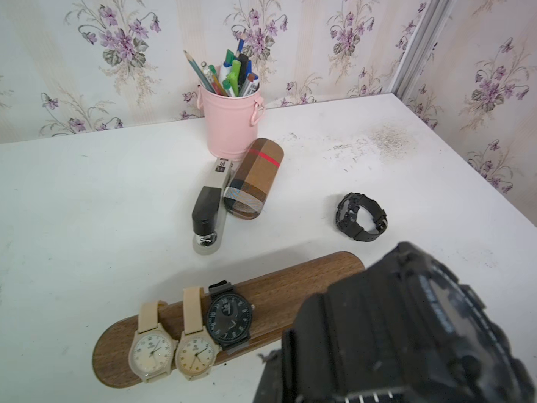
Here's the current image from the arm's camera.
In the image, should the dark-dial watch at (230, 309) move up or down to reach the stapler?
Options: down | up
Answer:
up
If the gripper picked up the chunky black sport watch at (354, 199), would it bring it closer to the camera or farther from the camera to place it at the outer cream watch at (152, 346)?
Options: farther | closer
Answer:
closer
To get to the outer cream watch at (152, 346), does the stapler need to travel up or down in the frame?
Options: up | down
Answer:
down
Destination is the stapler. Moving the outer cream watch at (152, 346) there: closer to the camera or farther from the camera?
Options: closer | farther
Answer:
farther
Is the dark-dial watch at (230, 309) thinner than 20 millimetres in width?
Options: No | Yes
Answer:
No
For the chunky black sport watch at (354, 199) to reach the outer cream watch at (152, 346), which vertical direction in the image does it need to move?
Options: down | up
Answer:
down
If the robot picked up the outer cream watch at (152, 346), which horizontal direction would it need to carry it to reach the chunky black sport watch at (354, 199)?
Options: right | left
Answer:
right
